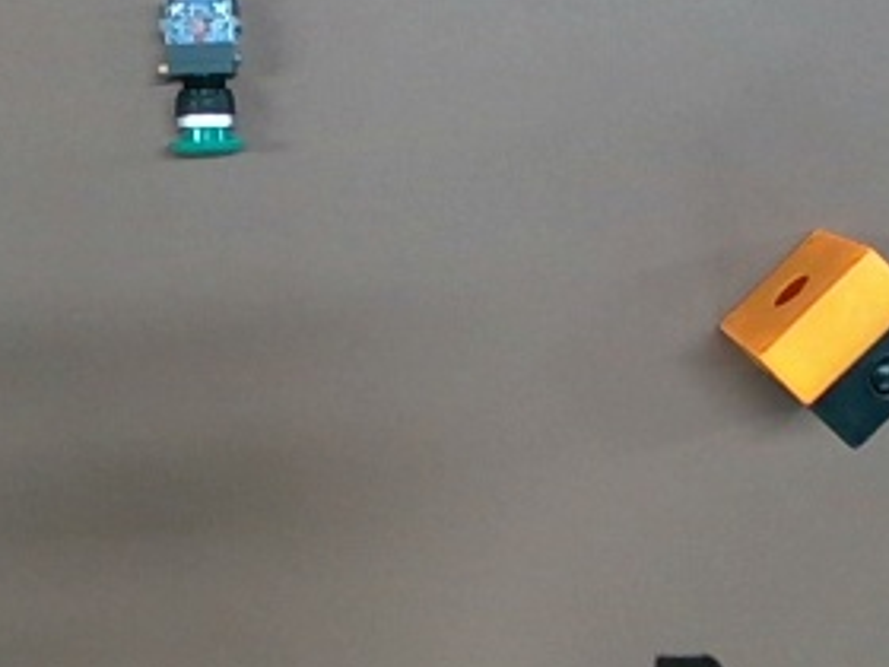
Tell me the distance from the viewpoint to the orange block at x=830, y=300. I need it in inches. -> Depth: 21.9 inches.
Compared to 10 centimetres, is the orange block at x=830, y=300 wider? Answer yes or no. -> No
